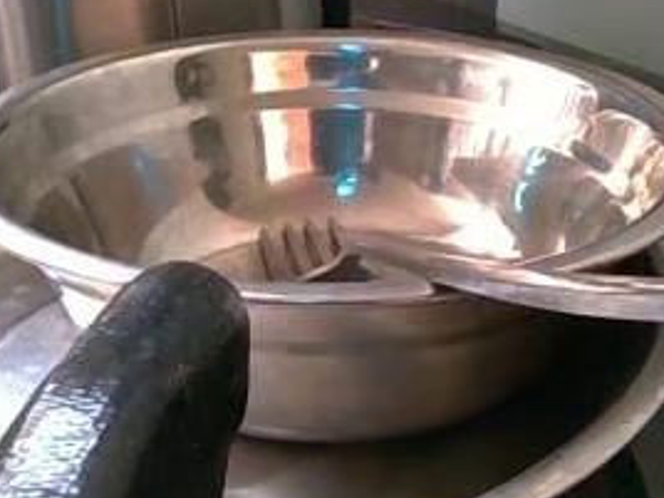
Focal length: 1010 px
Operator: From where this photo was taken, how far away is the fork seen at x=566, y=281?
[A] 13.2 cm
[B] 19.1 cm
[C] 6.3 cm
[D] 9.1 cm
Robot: A
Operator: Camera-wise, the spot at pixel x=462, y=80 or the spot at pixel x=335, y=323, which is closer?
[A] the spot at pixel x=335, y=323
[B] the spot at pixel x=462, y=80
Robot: A
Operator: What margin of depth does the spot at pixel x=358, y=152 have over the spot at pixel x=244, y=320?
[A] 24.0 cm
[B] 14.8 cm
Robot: B
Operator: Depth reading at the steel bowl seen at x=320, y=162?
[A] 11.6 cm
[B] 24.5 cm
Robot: B
